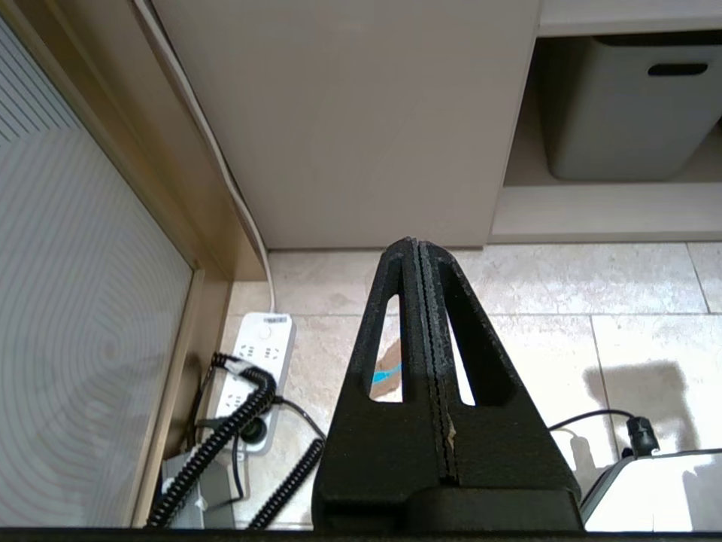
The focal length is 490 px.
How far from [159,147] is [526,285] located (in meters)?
0.623

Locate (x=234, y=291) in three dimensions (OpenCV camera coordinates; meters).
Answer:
(-0.235, 0.038, 0.913)

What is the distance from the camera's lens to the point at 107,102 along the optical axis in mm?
561

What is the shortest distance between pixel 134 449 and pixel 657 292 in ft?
2.807

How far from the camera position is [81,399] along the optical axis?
0.542 m

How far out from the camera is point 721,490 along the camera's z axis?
45.9 centimetres

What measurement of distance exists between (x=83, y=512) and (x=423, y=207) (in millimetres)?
609

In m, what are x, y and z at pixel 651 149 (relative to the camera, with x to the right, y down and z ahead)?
(0.494, -0.207, 0.822)

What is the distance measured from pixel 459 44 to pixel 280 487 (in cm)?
63.0

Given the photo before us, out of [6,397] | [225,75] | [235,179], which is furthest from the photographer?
[235,179]

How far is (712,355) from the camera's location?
77.1 cm

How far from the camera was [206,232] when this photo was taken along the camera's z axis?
2.621ft

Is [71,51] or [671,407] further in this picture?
[671,407]

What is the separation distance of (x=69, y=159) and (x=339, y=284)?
48.3cm

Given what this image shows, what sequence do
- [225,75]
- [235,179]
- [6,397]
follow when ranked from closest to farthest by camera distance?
1. [6,397]
2. [225,75]
3. [235,179]

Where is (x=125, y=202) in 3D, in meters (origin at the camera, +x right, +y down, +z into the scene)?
(-0.295, -0.086, 0.623)

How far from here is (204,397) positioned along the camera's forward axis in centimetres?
80.7

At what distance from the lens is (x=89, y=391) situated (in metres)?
0.556

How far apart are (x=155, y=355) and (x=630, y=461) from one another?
1.982 ft

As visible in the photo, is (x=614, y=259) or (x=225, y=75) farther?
(x=614, y=259)

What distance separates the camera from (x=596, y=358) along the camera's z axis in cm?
78.6

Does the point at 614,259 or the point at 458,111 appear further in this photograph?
the point at 614,259

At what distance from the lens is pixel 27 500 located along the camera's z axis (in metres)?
0.466
